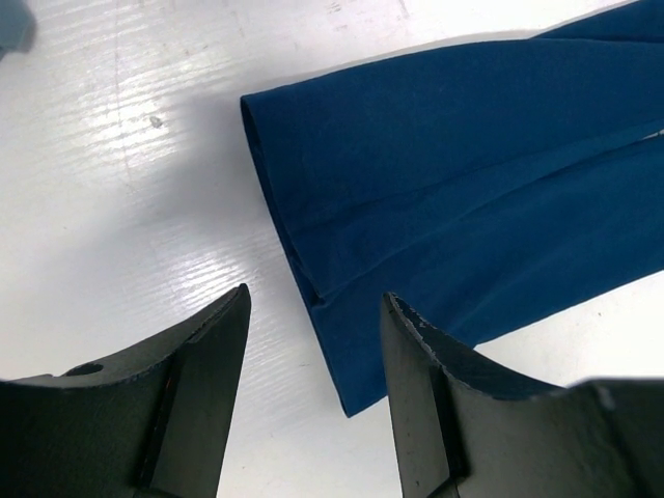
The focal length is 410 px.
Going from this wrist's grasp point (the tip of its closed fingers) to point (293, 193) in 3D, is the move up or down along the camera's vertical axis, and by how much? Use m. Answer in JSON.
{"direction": "up", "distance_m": 0.049}

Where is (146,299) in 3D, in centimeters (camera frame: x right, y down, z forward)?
(-10.2, 2.6, 22.4)

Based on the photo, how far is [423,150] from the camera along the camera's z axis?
0.770ft

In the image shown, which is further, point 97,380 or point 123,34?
point 123,34

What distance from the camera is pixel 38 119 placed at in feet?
0.607

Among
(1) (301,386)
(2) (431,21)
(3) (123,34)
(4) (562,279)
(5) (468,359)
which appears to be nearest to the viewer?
(5) (468,359)

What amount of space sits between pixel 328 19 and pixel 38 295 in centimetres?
20.7

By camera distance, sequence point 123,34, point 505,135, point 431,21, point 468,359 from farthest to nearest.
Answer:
point 505,135, point 431,21, point 123,34, point 468,359

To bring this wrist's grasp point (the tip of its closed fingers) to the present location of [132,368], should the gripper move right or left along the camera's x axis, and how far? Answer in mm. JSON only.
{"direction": "left", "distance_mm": 31}

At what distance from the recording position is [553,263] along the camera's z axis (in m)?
0.297

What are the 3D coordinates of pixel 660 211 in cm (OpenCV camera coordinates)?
(25.8, -3.2, 31.4)

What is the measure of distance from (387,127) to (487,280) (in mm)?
131

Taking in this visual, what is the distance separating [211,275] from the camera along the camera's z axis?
23.1 cm

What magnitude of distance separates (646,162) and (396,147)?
205mm

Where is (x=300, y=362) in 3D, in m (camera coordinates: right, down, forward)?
(-0.020, 0.073, 0.266)

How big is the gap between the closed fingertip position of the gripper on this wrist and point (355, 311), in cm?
11.7

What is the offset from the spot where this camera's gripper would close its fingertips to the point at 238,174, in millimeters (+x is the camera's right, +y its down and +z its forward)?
(-44, -59, 70)

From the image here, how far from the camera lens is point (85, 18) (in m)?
0.179

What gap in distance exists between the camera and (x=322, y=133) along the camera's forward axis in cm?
21.5

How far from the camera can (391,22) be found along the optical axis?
218mm

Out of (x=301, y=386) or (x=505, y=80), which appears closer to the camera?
(x=505, y=80)

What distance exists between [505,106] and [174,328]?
229 millimetres

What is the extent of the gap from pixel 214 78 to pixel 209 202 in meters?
0.063

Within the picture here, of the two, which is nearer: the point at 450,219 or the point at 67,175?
the point at 67,175

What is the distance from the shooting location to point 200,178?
21.4cm

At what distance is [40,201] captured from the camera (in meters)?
0.195

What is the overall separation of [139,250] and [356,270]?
116 mm
